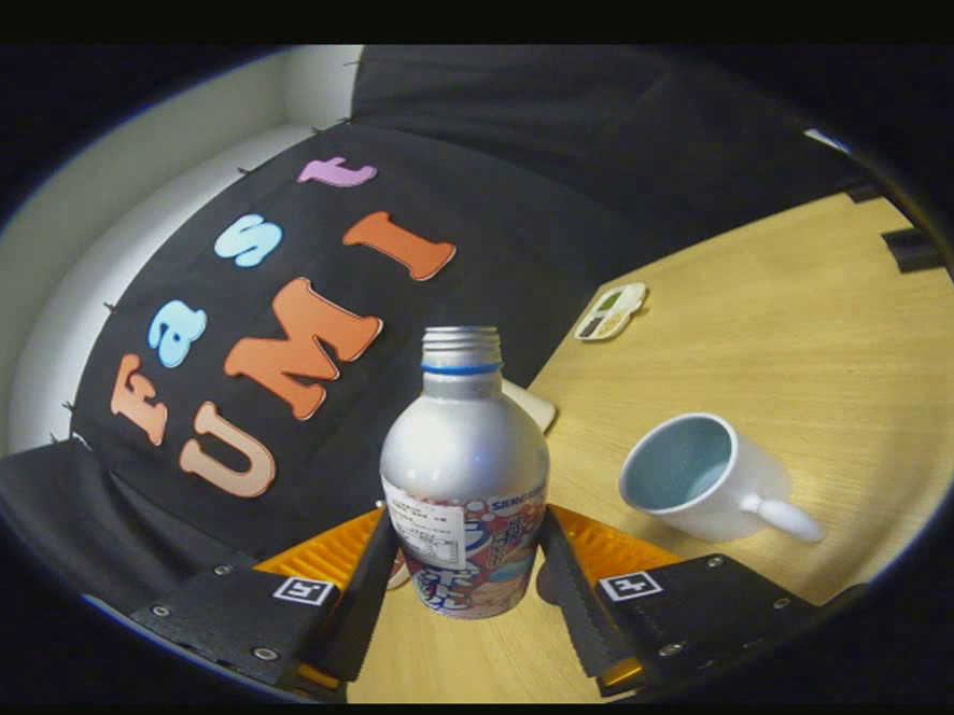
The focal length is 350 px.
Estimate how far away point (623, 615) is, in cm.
5.7
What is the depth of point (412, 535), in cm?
11.5
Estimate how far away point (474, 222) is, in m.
0.787
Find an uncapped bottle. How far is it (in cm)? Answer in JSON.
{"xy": [464, 473], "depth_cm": 10.2}
